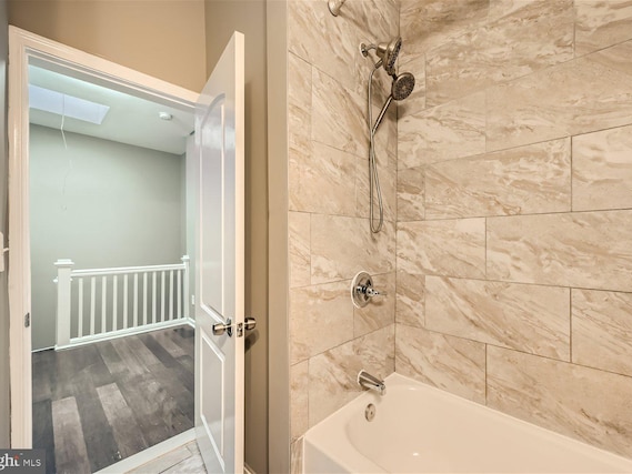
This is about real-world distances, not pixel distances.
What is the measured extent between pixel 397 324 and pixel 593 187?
1.10 meters

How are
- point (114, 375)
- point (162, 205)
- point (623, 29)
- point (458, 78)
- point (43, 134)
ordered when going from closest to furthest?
point (623, 29), point (458, 78), point (114, 375), point (43, 134), point (162, 205)

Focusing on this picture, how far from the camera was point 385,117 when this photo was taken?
4.97 feet

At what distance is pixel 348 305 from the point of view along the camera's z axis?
130 centimetres

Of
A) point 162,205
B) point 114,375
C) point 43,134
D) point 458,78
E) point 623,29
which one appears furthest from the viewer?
point 162,205

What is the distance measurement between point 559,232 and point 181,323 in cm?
444

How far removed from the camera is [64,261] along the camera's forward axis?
3.30m

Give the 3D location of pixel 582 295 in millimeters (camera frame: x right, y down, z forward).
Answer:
(1064, 234, 1034)

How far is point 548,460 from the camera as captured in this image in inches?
41.8

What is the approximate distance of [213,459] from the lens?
134cm

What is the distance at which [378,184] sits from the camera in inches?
55.9

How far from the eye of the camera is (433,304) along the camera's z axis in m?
1.45

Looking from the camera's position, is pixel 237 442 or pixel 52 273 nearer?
pixel 237 442

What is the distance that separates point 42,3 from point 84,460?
2338mm

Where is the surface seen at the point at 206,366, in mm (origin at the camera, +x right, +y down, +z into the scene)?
(-583, 696, 1460)

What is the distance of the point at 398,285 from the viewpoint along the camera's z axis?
5.21ft

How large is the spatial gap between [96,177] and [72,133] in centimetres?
58

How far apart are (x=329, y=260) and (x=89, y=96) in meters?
3.08

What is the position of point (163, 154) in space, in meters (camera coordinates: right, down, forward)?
(-2.44, -1.32, 4.42)

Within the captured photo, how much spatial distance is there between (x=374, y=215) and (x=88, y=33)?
5.26ft

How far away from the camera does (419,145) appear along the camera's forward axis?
1498 mm

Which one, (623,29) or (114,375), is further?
(114,375)

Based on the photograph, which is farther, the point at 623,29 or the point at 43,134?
the point at 43,134
